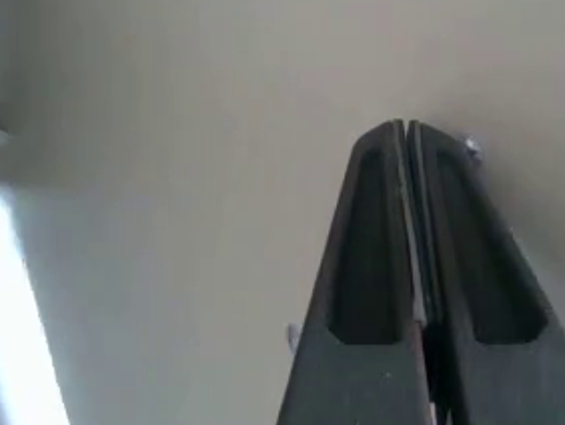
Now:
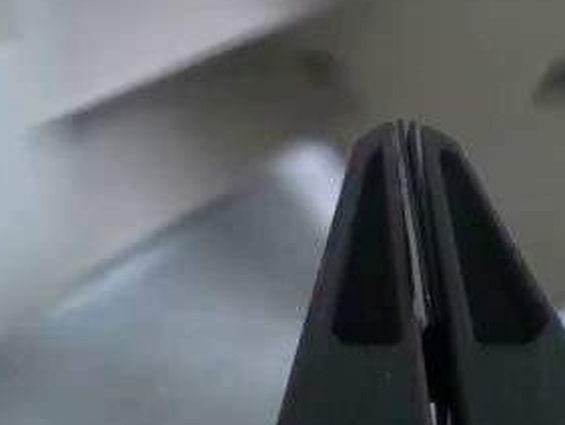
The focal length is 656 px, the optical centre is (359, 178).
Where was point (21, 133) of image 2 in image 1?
out of view
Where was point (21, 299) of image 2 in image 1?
out of view
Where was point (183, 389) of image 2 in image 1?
out of view
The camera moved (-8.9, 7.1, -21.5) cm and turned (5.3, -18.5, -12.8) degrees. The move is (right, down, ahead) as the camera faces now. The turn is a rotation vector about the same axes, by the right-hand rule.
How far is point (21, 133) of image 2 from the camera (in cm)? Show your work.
In image 1: out of view, so can't triangulate
Estimated depth ≈ 47.6 cm
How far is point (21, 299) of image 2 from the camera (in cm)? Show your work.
In image 1: out of view, so can't triangulate
Estimated depth ≈ 66.4 cm
